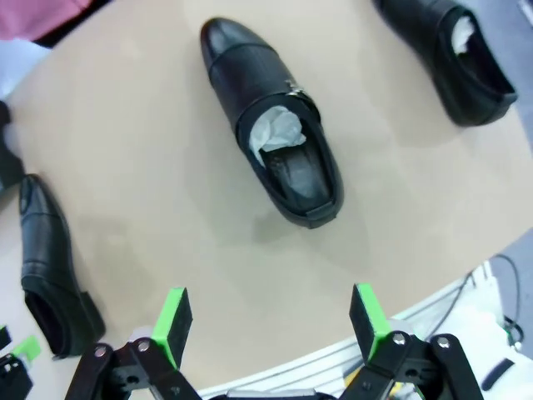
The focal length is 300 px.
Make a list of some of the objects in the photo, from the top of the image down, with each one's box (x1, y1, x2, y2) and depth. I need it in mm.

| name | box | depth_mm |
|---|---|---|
| black leather shoe | [373, 0, 517, 126] | 254 |
| white crumpled paper | [451, 17, 476, 55] | 245 |
| black leather shoe | [201, 18, 343, 228] | 279 |
| white crumpled paper | [249, 106, 306, 167] | 299 |
| black leather shoe | [19, 175, 105, 358] | 312 |

